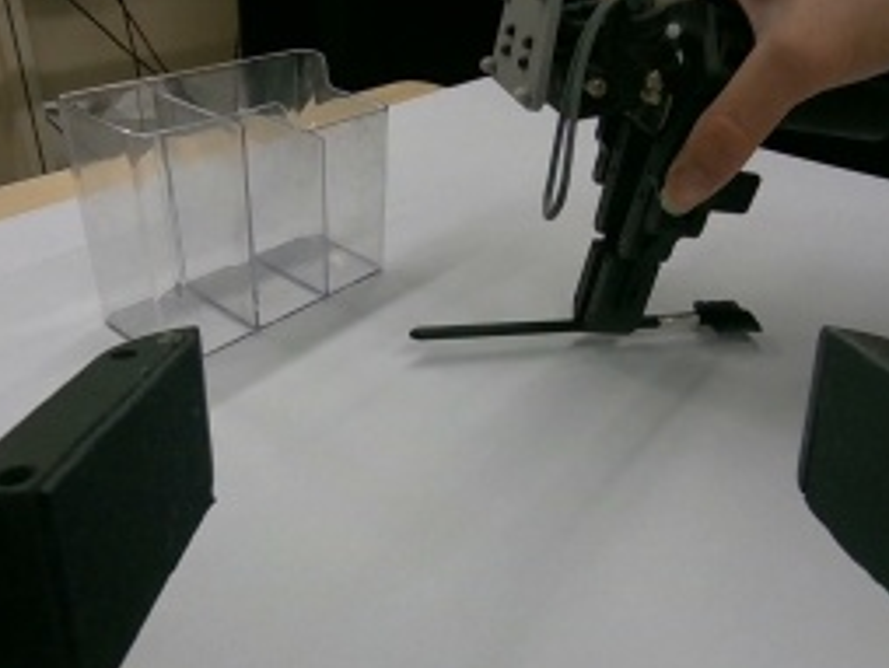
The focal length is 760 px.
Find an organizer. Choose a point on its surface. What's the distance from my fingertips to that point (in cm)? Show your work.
Where the fingertips would meet: at (512, 365), depth ≈ 11.4 cm
Organizer: at (229, 152), depth ≈ 28.7 cm
Ahead = object depth - fingertip depth = 28.7 - 11.4 = 17.3 cm
Right of the fingertips ≈ -9.2 cm
Down from the fingertips ≈ -6.9 cm
Total distance = sqrt(ahead^2 + right^2 + down^2) = sqrt(17.3^2 + (-9.2)^2 + (-6.9)^2) = 20.8 cm
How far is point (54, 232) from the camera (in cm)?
41.2
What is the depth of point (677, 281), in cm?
40.8
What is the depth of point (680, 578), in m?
0.238
